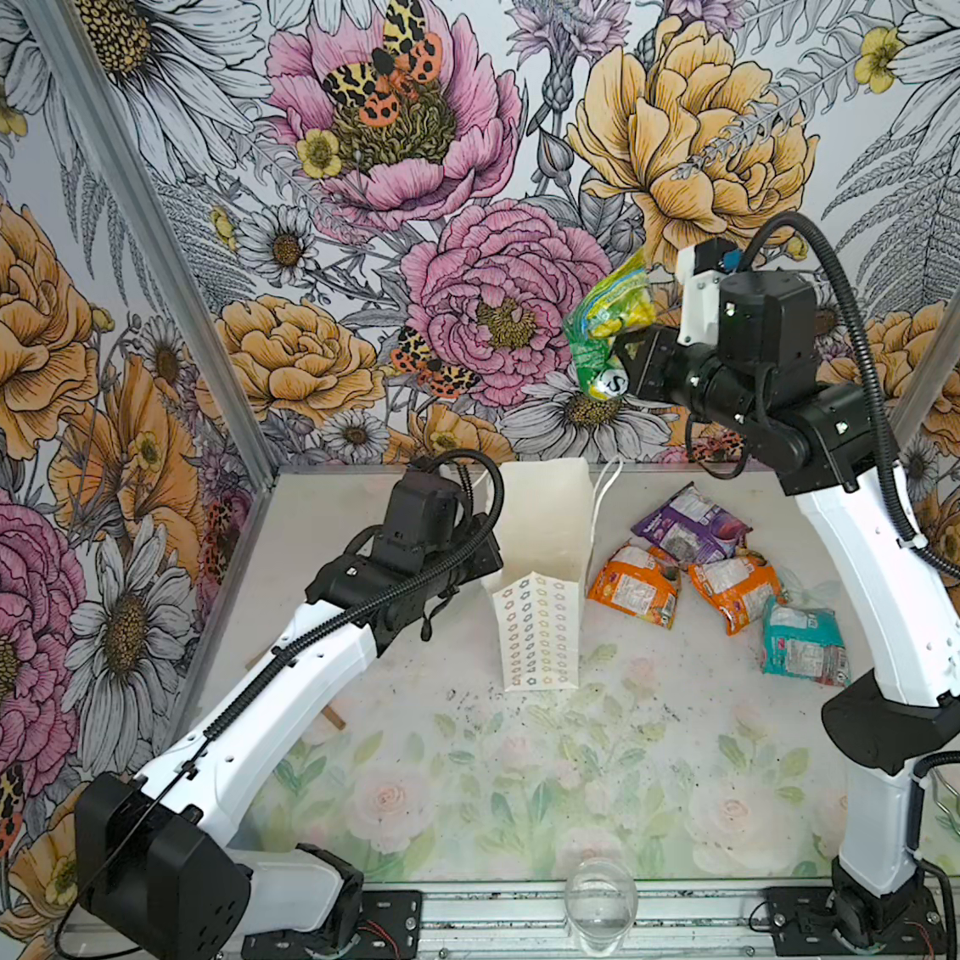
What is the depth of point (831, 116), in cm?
82.2
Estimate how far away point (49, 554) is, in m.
0.733
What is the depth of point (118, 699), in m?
0.854
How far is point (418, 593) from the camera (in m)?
0.567
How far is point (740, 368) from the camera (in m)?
0.498
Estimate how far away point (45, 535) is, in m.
0.729
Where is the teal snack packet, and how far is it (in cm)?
(793, 643), 95.0 cm
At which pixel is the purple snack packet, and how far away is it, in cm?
(692, 528), 105.4 cm
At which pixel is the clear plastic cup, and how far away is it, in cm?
(602, 897), 78.6 cm
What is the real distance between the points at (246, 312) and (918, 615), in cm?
101.6
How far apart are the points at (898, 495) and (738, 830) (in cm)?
54.9
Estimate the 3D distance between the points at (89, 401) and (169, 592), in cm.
30.6
